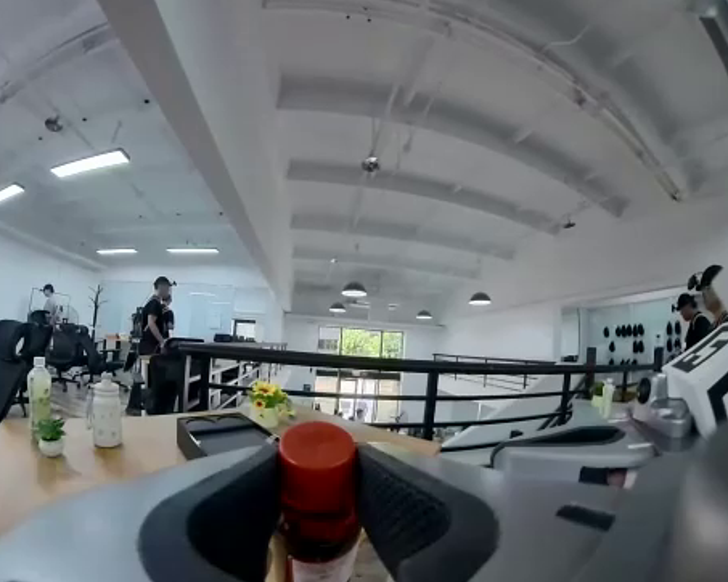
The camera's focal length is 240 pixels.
Compute the depth of the spot at 404,163 in camera coordinates.
around 3.57 metres

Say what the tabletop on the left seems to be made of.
It seems to be made of light-coloured wood or a wood-look laminate.

Give the range difference of the spot at 349,299 relative to the spot at 360,193.
around 2.09 metres

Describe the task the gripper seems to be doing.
It seems to be grasping a bottle with a red cap between its two dark fingers.

depth of the spot at 293,158
around 3.36 metres

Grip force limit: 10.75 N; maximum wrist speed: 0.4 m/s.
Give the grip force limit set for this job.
10.75 N

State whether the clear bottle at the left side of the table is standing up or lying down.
It is standing upright.

Is the spot at 190,219 nearer to the camera than the small bottle near 320,473, or the other way round?
the small bottle near 320,473

